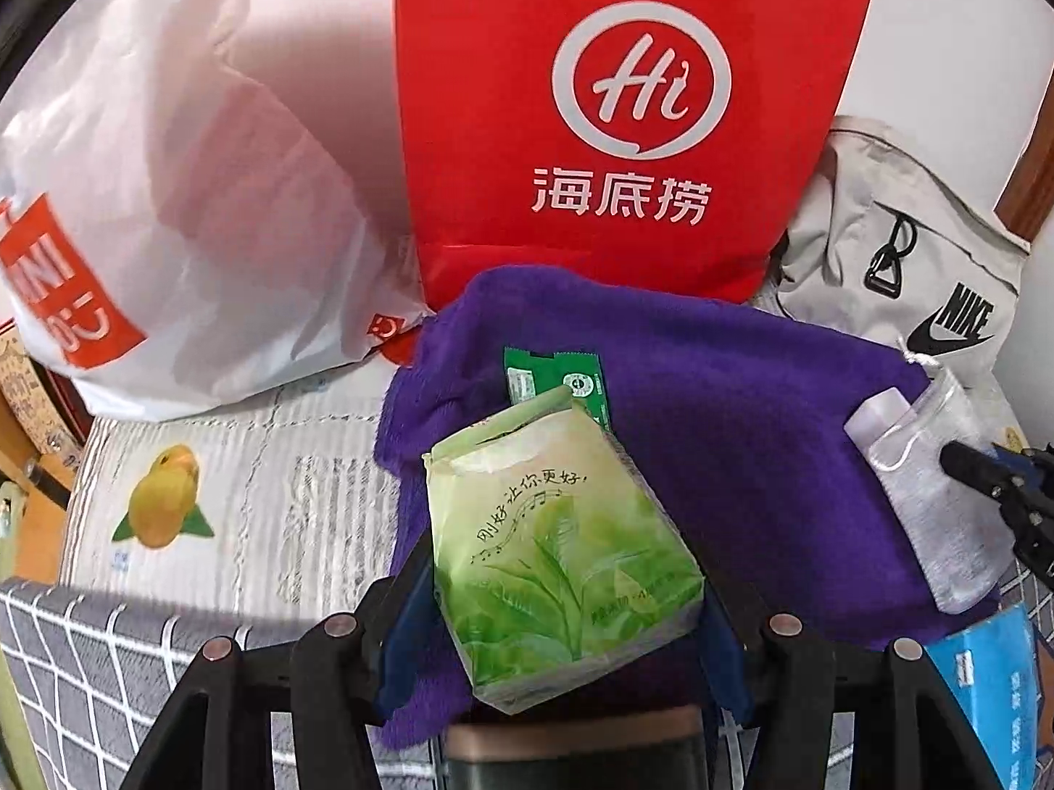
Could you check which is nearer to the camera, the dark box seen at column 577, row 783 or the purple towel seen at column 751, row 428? The dark box.
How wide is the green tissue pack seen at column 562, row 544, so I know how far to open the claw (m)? Approx. 0.055 meters.
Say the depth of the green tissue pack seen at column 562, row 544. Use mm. Approx. 95 millimeters.
